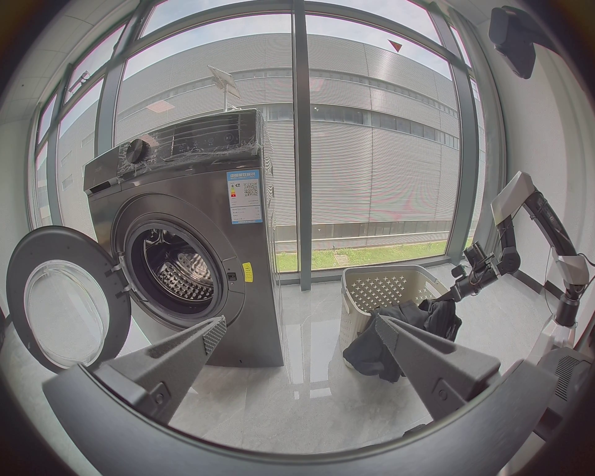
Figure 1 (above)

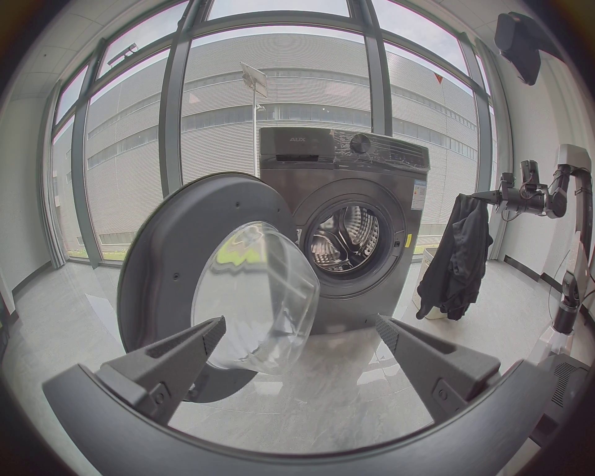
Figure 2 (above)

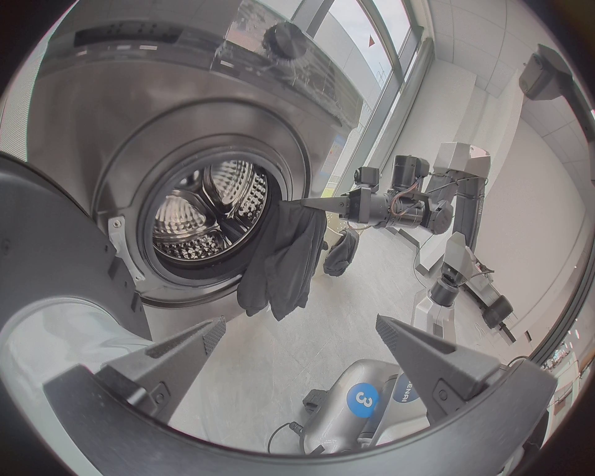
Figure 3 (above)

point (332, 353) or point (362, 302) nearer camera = point (332, 353)
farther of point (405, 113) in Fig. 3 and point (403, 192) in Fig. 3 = point (405, 113) in Fig. 3
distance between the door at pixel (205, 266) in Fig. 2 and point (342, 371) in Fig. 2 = 26 in
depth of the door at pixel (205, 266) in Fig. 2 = 7 in
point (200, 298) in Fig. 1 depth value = 19 in
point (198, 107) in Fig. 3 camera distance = 5 in
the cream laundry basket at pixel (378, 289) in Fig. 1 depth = 25 in
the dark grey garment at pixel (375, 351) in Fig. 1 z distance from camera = 14 in
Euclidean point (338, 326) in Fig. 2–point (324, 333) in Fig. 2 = 3 in
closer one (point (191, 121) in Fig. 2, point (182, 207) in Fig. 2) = point (182, 207) in Fig. 2
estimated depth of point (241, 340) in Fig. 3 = 21 in
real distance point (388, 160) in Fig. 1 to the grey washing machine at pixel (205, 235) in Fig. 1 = 45 in
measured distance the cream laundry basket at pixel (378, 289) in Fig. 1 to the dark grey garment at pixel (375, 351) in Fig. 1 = 13 in
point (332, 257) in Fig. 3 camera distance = 30 in
